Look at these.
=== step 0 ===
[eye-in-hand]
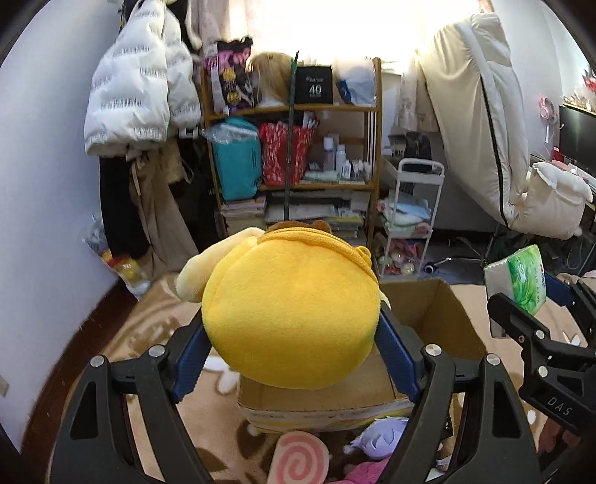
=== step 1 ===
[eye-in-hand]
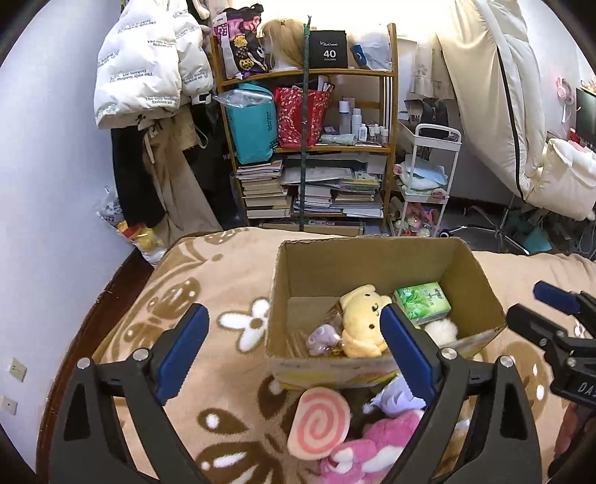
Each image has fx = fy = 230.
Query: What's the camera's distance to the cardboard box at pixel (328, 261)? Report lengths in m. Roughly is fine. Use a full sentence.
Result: Relative to the camera, the cardboard box at pixel (328, 261) sits at a depth of 0.28 meters.
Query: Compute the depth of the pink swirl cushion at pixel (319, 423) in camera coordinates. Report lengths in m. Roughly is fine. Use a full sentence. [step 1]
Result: The depth of the pink swirl cushion at pixel (319, 423) is 0.16 meters.
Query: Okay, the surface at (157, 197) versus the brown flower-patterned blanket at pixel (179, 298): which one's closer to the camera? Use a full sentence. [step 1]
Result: In the depth comparison of the surface at (157, 197) and the brown flower-patterned blanket at pixel (179, 298), the closer one is the brown flower-patterned blanket at pixel (179, 298).
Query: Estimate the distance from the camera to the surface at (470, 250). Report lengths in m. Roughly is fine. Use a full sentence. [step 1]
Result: From where the picture was taken, the surface at (470, 250) is about 0.23 meters away.
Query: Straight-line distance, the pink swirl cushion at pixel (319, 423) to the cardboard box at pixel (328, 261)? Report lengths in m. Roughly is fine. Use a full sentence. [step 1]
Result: The distance from the pink swirl cushion at pixel (319, 423) to the cardboard box at pixel (328, 261) is 0.19 meters.
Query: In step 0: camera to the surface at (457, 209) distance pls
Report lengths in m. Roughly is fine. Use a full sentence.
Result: The surface at (457, 209) lies at roughly 1.15 meters from the camera.
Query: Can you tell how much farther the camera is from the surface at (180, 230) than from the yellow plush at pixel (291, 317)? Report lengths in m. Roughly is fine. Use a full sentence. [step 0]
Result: From the camera, the surface at (180, 230) is more distant than the yellow plush at pixel (291, 317) by 0.83 meters.
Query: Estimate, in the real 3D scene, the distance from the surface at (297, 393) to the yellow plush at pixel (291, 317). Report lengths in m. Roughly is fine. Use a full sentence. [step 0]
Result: From the surface at (297, 393) to the yellow plush at pixel (291, 317) it is 0.22 meters.
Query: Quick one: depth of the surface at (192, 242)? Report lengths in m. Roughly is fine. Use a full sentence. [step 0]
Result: The surface at (192, 242) lies at roughly 0.96 meters from the camera.
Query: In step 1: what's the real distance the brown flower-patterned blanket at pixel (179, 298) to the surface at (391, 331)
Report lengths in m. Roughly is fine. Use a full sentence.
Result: distance from the brown flower-patterned blanket at pixel (179, 298) to the surface at (391, 331) is roughly 0.36 meters
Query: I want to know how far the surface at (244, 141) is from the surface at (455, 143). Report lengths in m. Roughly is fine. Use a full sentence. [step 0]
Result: Measured in 3D, the distance from the surface at (244, 141) to the surface at (455, 143) is 0.81 meters.
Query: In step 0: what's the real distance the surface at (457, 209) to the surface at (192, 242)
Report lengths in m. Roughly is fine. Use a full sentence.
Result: The segment joining the surface at (457, 209) and the surface at (192, 242) has a length of 1.49 meters.
